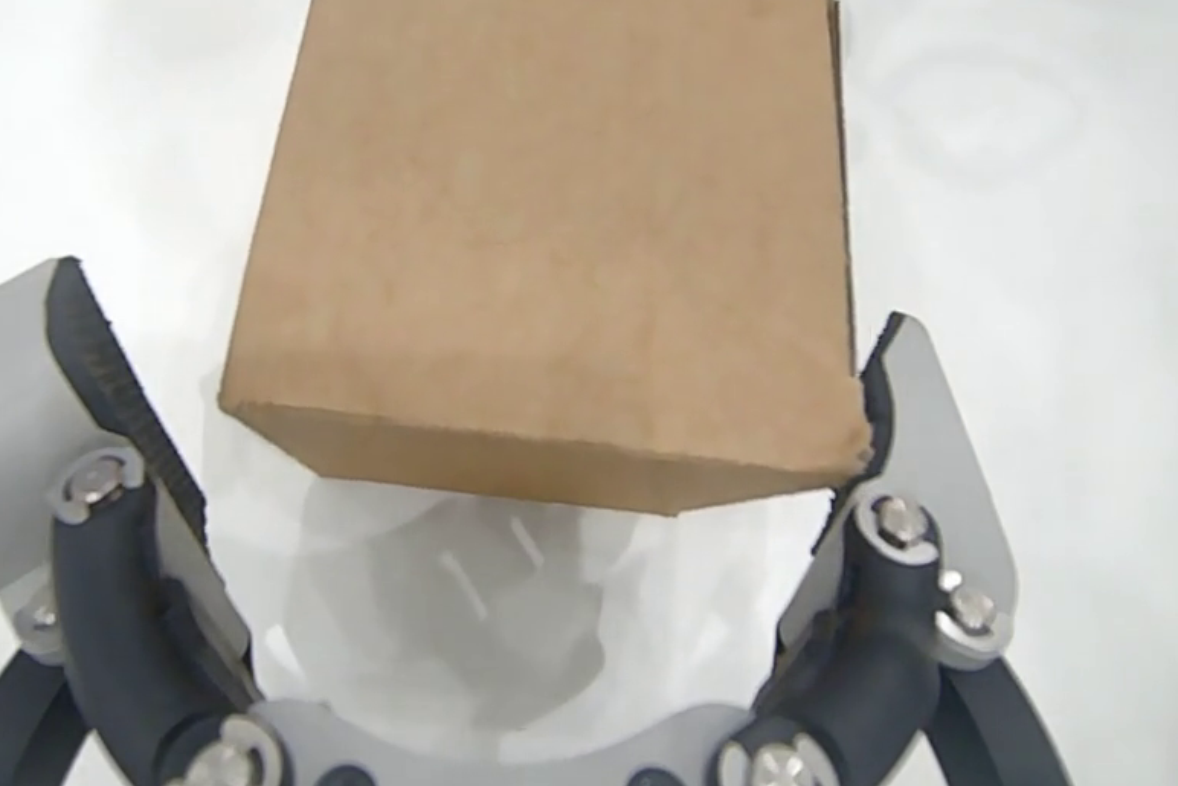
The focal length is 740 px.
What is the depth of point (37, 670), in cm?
7.8
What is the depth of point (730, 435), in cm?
9.1
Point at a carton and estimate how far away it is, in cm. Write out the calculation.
Pixel: (548, 251)
Endpoints: (279, 134), (846, 230)
Size in the image = sqrt((846 - 279)**2 + (230 - 134)**2) = 575 px
Actual size ~ 7.9 cm
Depth = focal length * actual size / size in the image = 740 * 7.9 / 575 = 10.2 cm
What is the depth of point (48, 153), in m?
0.179
